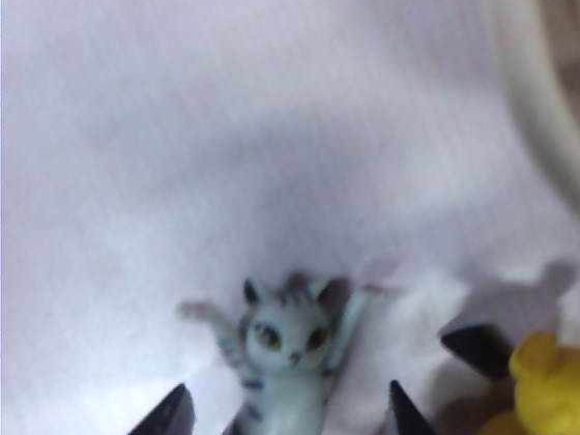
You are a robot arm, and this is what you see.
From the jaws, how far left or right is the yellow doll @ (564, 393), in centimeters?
5.3 centimeters right.
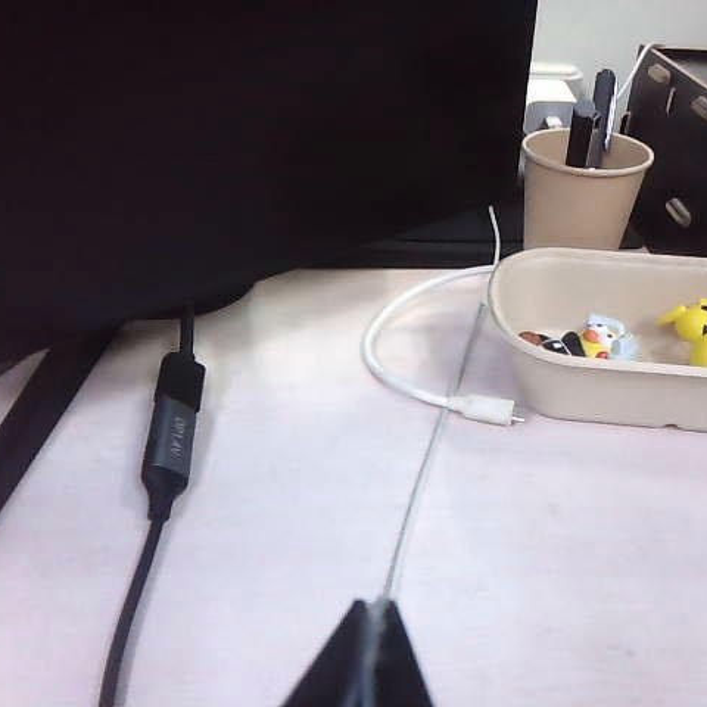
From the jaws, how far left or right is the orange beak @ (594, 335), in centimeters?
8.5 centimeters right.
